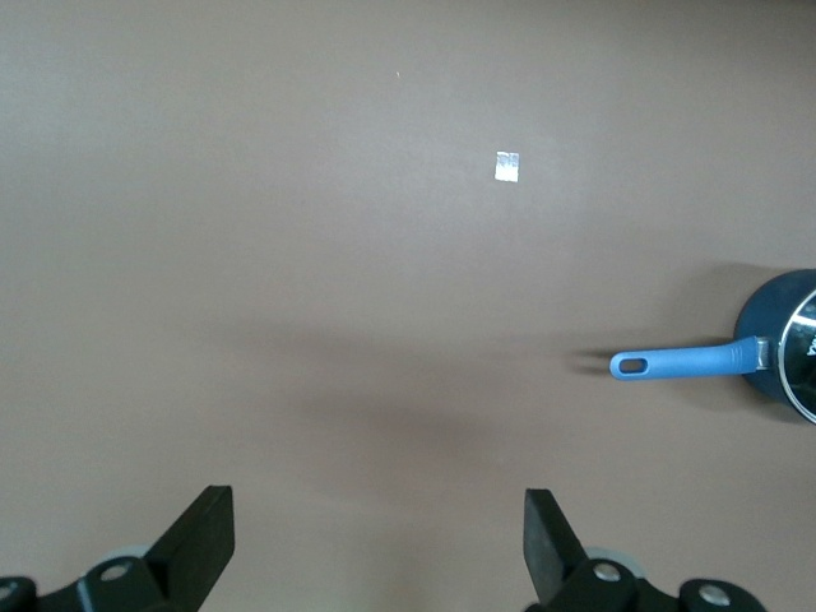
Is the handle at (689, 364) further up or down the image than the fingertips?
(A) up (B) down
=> A
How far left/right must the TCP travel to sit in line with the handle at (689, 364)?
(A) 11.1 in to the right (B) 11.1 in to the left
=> A
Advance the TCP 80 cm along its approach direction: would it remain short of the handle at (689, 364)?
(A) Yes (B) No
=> B
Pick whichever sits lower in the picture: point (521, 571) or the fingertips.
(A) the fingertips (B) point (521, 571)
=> B
